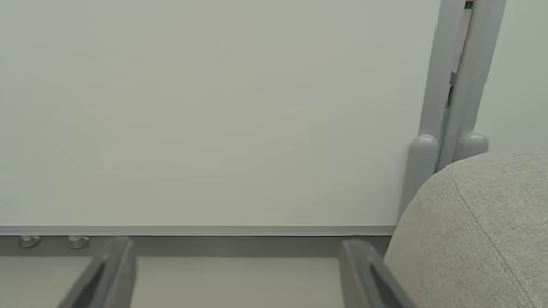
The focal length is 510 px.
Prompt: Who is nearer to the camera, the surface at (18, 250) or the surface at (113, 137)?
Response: surface at (113, 137)

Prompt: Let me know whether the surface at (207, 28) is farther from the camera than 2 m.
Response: no

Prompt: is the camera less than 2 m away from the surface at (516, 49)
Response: yes

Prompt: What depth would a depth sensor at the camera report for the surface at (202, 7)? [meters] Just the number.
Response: 0.678

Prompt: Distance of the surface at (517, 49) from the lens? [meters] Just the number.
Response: 0.721

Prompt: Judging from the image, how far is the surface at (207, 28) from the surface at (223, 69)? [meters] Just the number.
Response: 0.057

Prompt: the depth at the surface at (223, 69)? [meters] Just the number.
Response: 0.713

